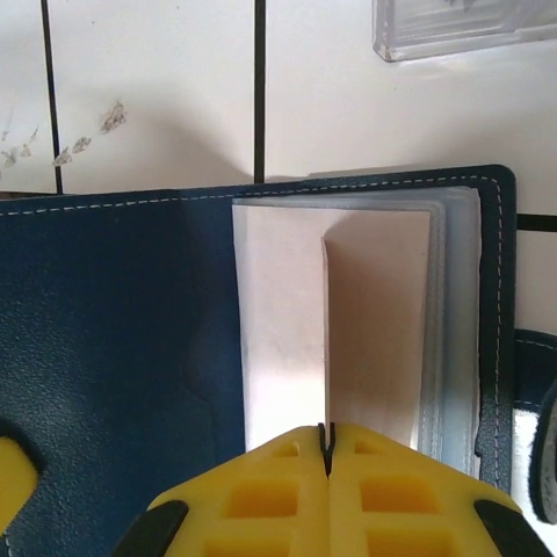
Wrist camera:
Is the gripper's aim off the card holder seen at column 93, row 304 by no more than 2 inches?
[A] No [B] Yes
A

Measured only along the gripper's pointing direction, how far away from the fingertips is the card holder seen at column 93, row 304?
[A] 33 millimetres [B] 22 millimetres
A

